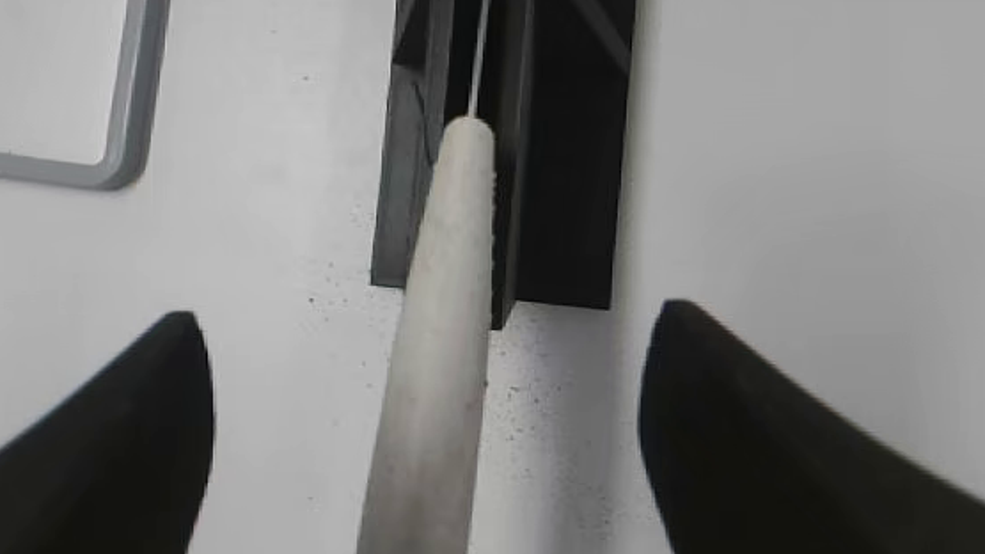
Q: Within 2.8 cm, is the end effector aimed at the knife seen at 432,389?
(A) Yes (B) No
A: (A)
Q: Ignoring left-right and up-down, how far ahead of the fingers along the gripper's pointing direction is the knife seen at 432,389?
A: 1.6 cm.
